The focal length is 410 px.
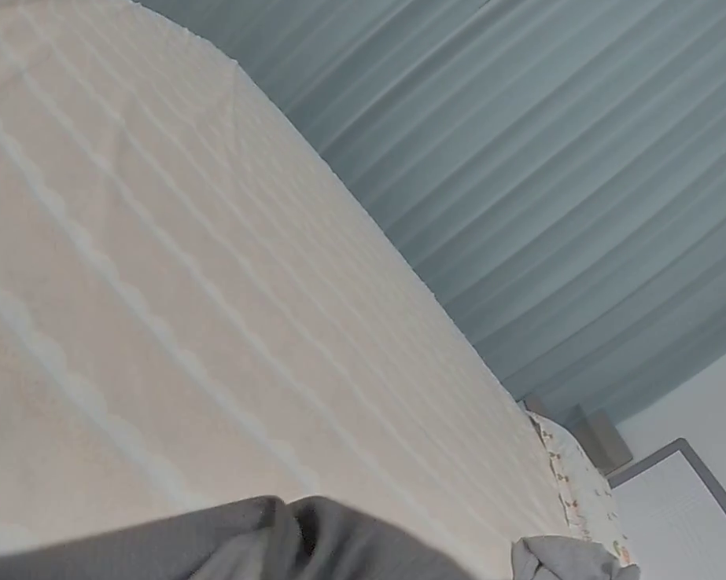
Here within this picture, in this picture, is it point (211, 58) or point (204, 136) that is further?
point (211, 58)

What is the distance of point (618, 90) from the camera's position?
130.3cm

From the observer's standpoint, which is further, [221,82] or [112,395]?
[221,82]

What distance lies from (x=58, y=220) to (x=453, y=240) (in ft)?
4.68

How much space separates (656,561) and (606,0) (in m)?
1.88

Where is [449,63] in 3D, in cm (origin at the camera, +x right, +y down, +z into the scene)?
(32.1, -81.2, 137.4)

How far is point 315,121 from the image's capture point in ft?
4.88

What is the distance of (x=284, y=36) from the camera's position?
4.649 ft

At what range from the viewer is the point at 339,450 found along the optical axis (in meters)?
0.31

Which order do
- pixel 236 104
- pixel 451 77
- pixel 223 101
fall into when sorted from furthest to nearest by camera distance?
pixel 451 77, pixel 236 104, pixel 223 101

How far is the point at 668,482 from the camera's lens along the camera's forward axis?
3.797ft

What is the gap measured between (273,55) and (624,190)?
1.40m

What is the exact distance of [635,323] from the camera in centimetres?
152.3

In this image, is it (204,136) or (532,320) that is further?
(532,320)

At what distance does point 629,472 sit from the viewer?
131.3cm

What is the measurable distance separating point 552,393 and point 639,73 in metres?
1.31

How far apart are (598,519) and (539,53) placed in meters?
1.48

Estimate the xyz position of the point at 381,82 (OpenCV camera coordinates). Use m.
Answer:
(0.080, -0.759, 1.422)

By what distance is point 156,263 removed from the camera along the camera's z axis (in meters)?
0.27

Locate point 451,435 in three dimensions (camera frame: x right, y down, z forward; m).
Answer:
(0.134, 0.211, 0.577)

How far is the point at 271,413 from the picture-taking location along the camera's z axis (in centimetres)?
27.6

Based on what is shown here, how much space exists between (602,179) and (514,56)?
53.8 centimetres

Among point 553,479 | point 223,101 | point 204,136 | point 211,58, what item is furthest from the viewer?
point 553,479
